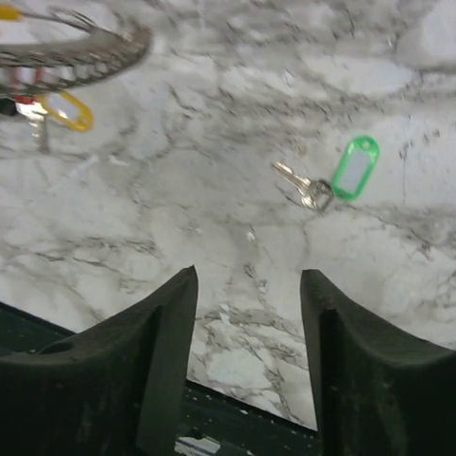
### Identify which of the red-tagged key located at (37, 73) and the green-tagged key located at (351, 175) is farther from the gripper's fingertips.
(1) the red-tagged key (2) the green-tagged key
(2) the green-tagged key

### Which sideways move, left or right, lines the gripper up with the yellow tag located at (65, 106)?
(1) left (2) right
(1) left

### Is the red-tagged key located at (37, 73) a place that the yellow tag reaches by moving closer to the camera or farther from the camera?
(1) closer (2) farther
(1) closer

